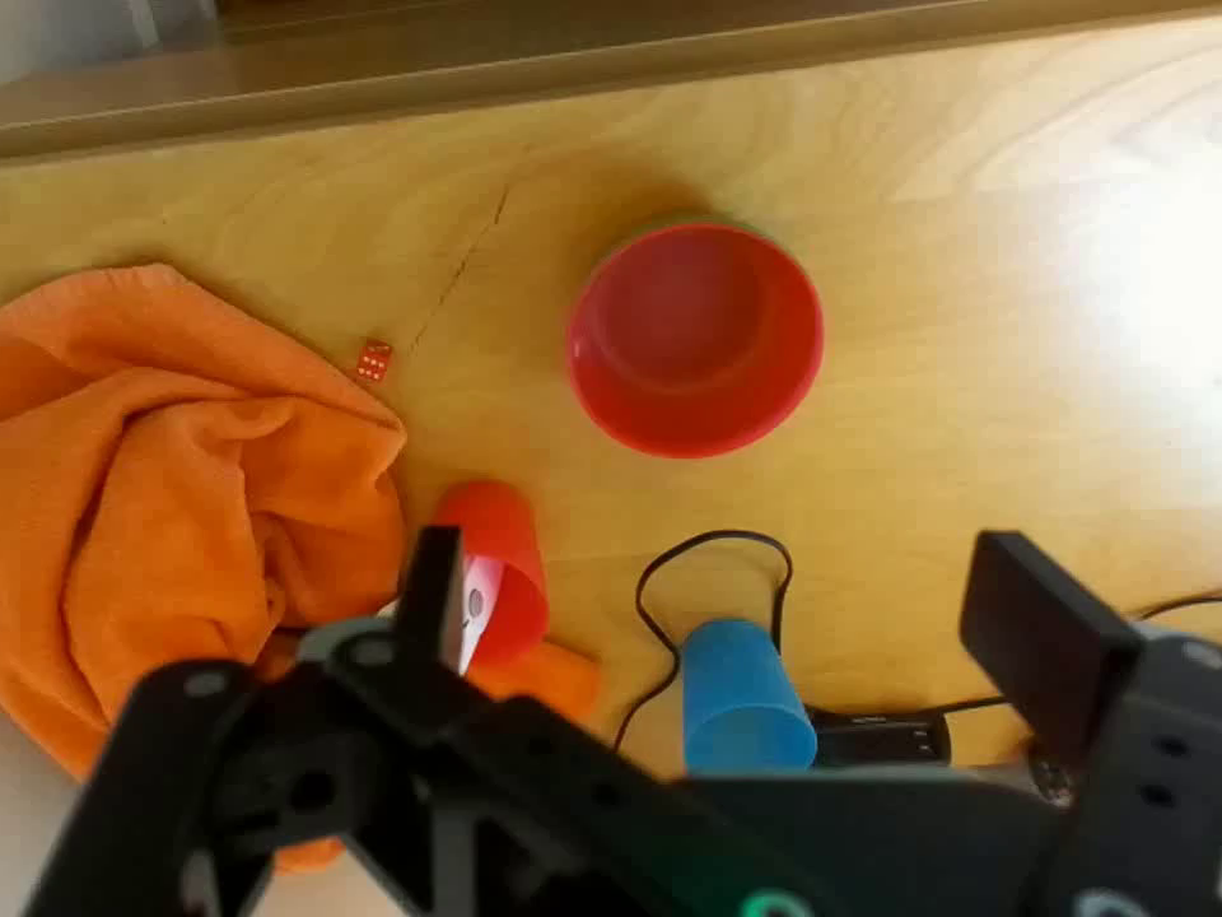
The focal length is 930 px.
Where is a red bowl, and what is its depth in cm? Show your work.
Pixel: (696, 329)
Opposite edges: (568, 340), (821, 340)
Size in the image = 821 - 568 = 253 px
Real size ≈ 12.0 cm
Depth = focal length · real size / size in the image = 930 · 12.0 / 253 = 44.1 cm
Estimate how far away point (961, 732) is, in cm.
64.5
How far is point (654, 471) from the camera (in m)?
0.531
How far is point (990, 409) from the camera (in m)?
0.504
